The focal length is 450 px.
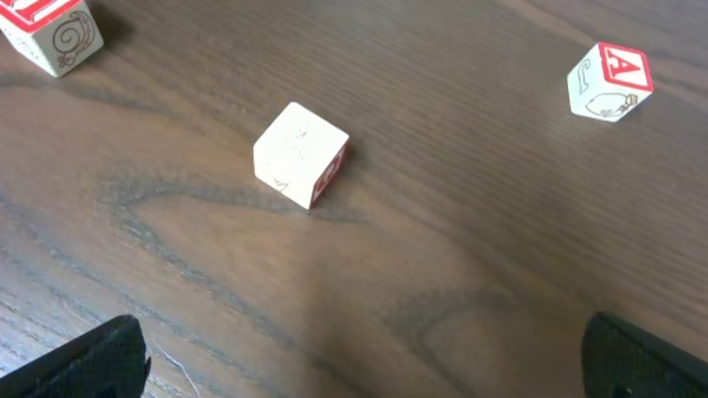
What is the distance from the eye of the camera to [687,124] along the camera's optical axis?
0.272 meters

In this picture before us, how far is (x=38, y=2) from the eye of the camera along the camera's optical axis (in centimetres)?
19.4

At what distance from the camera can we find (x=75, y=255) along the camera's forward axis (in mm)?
183

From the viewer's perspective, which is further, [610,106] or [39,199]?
[610,106]

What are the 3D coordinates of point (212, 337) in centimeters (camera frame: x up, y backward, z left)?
(-5.5, -18.0, 5.6)

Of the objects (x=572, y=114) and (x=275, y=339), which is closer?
(x=275, y=339)

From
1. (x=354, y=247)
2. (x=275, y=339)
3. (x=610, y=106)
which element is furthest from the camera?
(x=610, y=106)

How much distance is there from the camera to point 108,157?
202 millimetres

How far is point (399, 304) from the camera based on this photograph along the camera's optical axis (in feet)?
0.650

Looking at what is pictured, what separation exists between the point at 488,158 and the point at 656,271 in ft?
0.331

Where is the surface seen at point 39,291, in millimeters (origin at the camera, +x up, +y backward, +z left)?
(-36, -176, 123)

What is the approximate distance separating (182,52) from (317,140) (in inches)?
3.95

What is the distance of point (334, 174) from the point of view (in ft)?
0.697

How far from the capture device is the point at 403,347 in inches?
7.52

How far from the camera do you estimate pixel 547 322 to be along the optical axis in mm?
206

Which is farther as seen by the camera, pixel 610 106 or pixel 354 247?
pixel 610 106

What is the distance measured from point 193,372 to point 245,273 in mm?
42

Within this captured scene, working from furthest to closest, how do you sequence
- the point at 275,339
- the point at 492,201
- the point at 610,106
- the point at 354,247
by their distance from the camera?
the point at 610,106 → the point at 492,201 → the point at 354,247 → the point at 275,339

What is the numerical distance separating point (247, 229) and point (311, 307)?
0.044 meters

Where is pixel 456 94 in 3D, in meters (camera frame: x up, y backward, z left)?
(0.058, -0.251, -0.058)

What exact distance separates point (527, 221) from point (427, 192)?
0.053m

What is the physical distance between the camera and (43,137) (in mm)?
201

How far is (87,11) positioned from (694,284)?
1.064 ft
